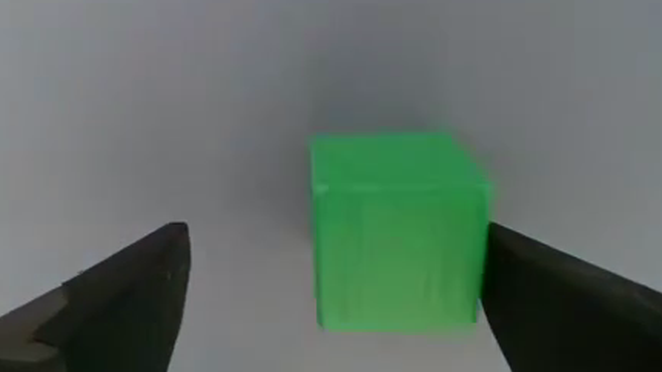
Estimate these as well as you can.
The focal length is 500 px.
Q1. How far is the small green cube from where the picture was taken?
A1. approx. 0.090 m

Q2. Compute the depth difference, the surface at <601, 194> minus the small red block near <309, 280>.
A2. small red block not found

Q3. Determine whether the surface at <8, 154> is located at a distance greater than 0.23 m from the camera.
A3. no

